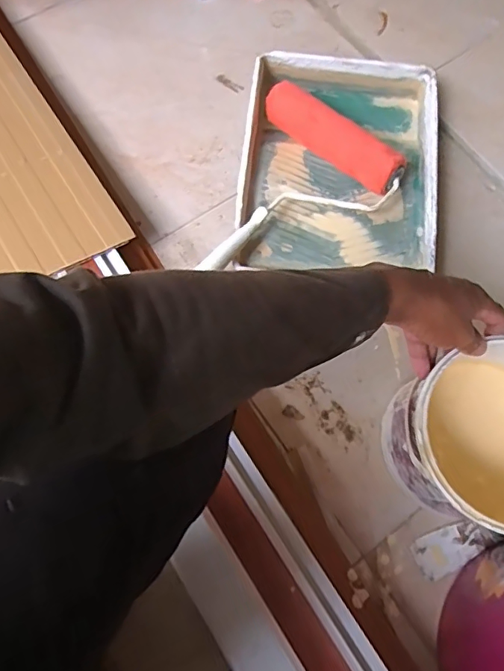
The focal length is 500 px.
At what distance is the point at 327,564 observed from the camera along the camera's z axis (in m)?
0.581

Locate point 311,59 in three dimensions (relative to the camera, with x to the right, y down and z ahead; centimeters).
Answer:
(9.0, -41.4, 72.4)

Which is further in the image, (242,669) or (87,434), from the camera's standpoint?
(242,669)

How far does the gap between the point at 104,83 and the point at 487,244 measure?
64.8 centimetres

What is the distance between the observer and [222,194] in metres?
0.734

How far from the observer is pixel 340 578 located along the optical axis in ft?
1.884

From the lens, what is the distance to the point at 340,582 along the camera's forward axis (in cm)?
57.3

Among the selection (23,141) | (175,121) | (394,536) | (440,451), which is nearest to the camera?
(440,451)

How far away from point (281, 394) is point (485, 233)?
1.263ft

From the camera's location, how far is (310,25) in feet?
2.747

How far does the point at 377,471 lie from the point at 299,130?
48.1 centimetres

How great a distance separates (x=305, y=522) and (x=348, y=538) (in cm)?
5.3

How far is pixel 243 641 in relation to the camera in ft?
1.752

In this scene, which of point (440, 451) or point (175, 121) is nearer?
point (440, 451)

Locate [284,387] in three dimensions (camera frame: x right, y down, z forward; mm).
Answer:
(43, 66, 645)

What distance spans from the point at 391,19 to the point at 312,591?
861 mm

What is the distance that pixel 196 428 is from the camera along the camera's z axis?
0.977 ft

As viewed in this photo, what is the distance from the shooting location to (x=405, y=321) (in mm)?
386

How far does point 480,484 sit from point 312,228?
38.7 centimetres

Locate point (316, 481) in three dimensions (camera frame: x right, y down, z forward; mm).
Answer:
(80, 175, 612)

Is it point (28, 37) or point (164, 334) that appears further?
point (28, 37)

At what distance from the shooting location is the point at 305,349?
323 mm

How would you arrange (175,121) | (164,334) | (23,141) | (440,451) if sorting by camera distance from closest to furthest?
(164,334)
(440,451)
(23,141)
(175,121)
